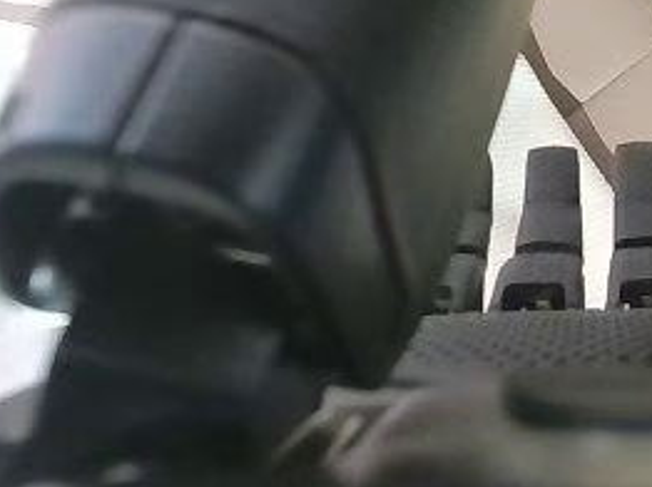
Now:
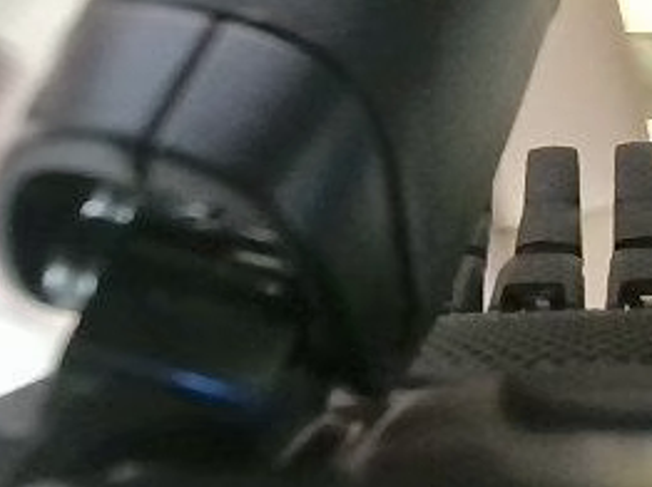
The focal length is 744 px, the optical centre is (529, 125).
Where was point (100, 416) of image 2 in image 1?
on the gripper
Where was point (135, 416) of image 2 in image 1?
on the gripper
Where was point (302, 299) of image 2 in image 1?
on the gripper
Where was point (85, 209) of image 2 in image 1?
on the gripper
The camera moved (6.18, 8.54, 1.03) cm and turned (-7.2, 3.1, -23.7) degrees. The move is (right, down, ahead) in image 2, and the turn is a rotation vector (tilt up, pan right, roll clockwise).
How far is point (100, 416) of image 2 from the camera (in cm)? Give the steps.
Match in image 1: it moves with the camera, so can't triangulate
Depth ≈ 5.0 cm
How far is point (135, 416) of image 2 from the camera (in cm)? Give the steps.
Match in image 1: it moves with the camera, so can't triangulate
Depth ≈ 5.0 cm
